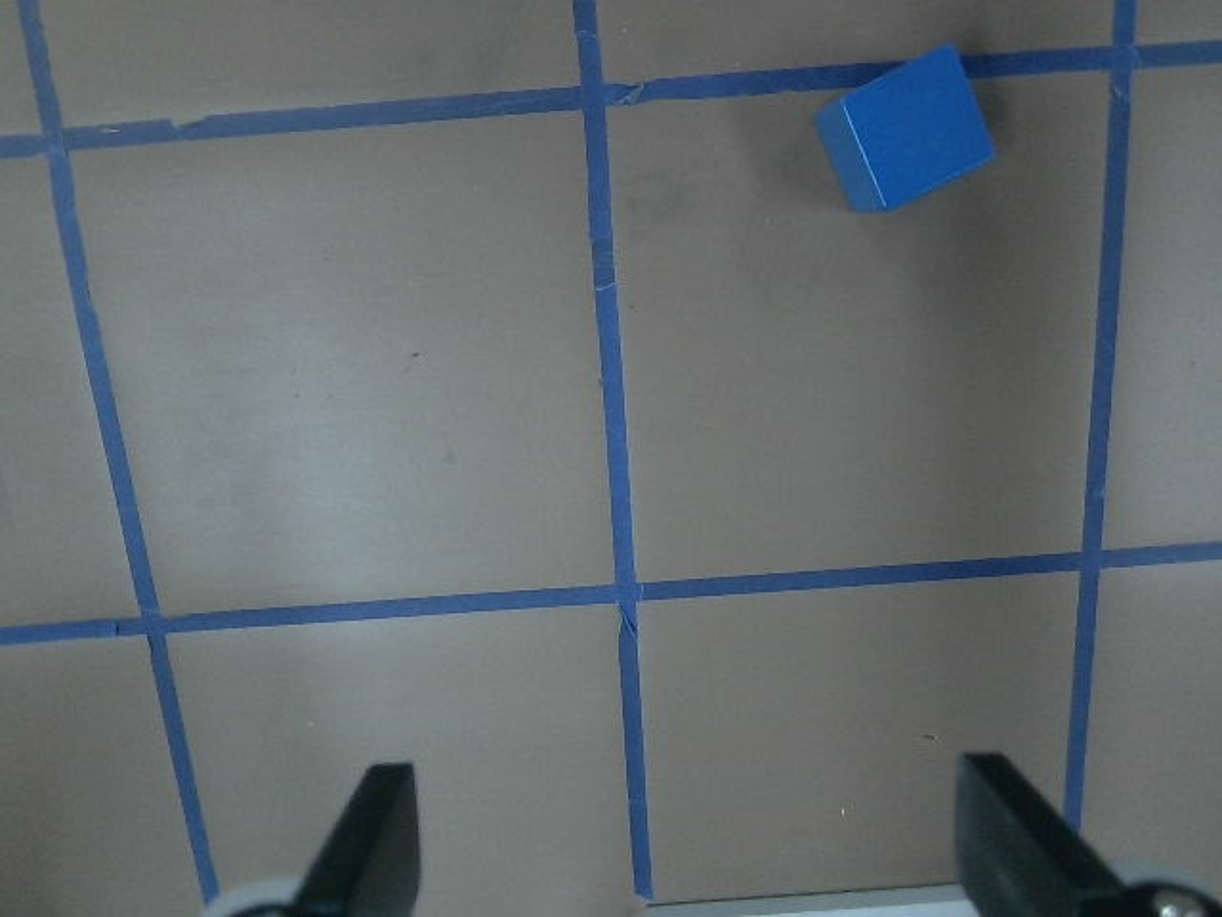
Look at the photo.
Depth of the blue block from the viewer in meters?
about 0.352 m
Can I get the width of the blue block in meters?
about 0.062 m
